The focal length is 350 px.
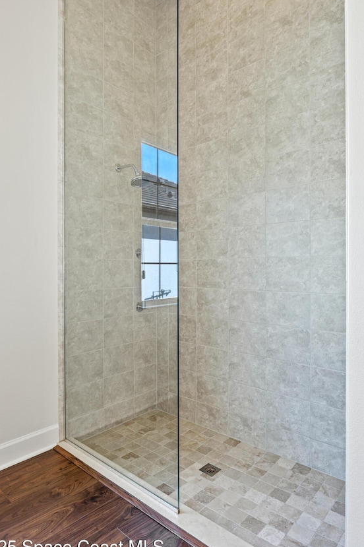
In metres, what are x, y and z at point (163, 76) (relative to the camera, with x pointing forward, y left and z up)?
(1.58, 0.09, 0.91)

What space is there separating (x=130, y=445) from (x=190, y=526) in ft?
1.60

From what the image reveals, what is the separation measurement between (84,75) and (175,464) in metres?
2.16

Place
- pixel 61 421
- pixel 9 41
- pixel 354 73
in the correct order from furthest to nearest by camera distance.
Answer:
1. pixel 61 421
2. pixel 9 41
3. pixel 354 73

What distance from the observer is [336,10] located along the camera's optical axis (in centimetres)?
181

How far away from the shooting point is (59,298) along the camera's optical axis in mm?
2187

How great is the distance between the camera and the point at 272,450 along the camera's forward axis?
7.16 feet

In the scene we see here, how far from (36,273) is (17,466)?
3.48 feet

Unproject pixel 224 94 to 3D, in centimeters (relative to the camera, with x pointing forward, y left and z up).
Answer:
(232, -28, 120)

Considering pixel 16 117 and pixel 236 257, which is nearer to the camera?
pixel 16 117

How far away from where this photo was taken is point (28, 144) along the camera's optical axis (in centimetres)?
199

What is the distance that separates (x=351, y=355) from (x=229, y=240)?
141 cm

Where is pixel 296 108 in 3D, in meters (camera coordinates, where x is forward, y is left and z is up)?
(2.00, -0.66, 0.95)

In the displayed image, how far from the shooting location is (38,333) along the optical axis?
2.09m

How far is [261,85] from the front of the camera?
2131 mm

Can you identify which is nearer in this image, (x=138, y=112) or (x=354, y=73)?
(x=354, y=73)

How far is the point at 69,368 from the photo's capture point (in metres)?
2.17

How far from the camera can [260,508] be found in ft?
5.51

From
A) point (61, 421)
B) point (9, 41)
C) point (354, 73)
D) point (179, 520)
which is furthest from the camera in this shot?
point (61, 421)

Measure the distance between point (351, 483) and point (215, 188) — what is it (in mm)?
1823

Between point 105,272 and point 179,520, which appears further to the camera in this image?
point 105,272

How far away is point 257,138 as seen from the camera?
7.12 ft

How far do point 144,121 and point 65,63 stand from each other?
90 centimetres
